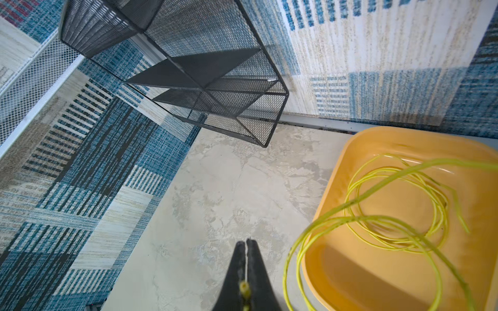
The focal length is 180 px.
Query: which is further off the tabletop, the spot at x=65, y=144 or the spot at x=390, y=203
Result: It's the spot at x=65, y=144.
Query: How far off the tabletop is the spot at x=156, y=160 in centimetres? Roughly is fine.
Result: Its height is 5 centimetres.
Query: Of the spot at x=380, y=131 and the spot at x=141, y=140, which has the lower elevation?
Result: It's the spot at x=380, y=131.
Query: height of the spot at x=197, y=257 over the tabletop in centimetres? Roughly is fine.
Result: It's 0 centimetres up.
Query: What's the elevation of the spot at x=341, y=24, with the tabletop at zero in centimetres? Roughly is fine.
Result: Its height is 18 centimetres.
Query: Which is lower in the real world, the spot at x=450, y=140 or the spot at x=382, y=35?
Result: It's the spot at x=450, y=140.
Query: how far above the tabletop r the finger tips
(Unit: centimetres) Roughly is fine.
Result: The tips are 26 centimetres up.
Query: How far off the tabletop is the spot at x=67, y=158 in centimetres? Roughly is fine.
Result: It's 25 centimetres up.
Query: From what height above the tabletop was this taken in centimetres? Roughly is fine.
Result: The camera is at 35 centimetres.
